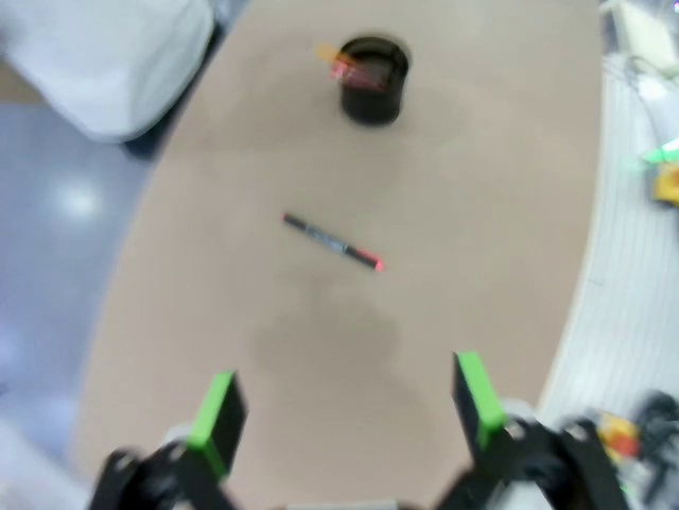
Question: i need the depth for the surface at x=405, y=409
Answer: I'd estimate 44.8 centimetres.

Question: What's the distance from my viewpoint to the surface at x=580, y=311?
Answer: It's roughly 58.1 centimetres from the lens.

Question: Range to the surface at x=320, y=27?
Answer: It's 50.7 centimetres away.

